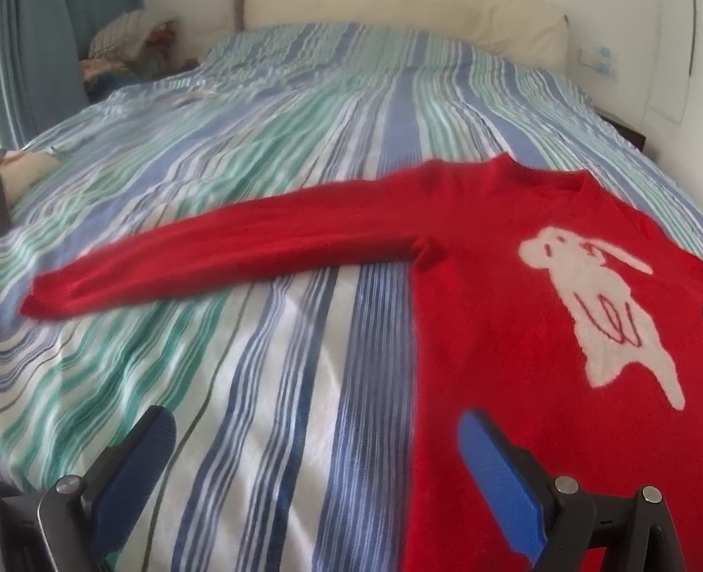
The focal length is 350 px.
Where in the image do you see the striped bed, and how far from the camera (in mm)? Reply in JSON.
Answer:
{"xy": [263, 172], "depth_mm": 362}

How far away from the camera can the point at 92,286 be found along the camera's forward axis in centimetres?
21.7

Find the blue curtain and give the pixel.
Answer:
(45,23)

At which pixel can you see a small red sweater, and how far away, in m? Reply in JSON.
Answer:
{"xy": [535, 297], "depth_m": 0.230}

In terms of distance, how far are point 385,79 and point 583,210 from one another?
0.823 metres

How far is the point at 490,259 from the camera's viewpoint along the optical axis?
0.260 meters

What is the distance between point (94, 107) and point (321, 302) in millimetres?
1143

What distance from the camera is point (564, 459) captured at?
5.55 inches

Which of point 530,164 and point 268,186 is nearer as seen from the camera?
point 268,186

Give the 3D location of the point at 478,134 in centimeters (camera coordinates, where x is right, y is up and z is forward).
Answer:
(21.6, 25.3, 51.9)

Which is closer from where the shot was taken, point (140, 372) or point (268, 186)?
point (140, 372)

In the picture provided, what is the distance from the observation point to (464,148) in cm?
45.9

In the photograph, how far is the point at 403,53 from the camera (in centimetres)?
119.2

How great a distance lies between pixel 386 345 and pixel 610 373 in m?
0.159

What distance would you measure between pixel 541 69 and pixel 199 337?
1775 mm

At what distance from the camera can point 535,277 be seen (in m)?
0.249

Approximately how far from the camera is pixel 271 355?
18.9cm

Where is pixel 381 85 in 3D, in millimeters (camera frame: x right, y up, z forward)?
(95, 547, 844)

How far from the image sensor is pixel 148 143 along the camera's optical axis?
0.471 meters

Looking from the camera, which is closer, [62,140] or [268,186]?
[268,186]
